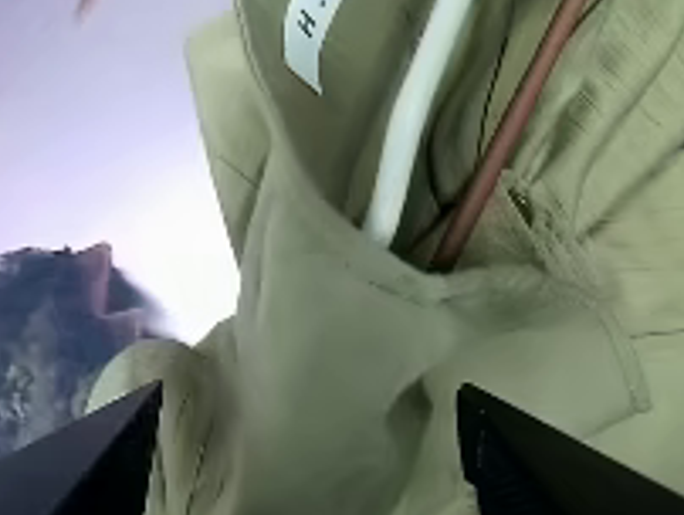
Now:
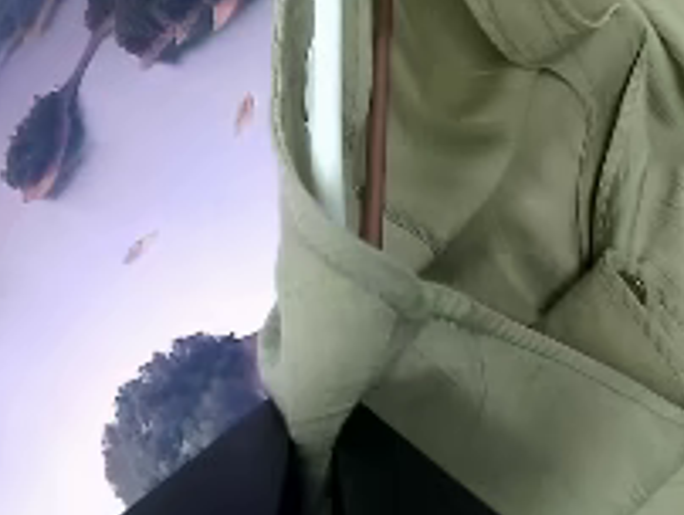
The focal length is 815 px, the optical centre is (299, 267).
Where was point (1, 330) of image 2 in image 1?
out of view
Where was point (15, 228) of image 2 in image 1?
out of view
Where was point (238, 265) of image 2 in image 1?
[74, 173]
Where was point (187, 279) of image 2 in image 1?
[16, 186]
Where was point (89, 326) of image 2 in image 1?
out of view
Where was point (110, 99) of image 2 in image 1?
out of view
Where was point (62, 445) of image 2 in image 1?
out of view
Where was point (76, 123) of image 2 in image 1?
out of view
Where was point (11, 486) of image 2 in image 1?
out of view
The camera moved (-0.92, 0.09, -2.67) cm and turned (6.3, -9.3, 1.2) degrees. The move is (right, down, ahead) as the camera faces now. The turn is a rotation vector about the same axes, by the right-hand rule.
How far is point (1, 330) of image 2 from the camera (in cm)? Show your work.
Match in image 1: out of view, so can't triangulate
Depth: about 37.8 cm
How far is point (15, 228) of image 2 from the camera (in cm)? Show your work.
Match in image 1: out of view, so can't triangulate
Depth: about 39.1 cm
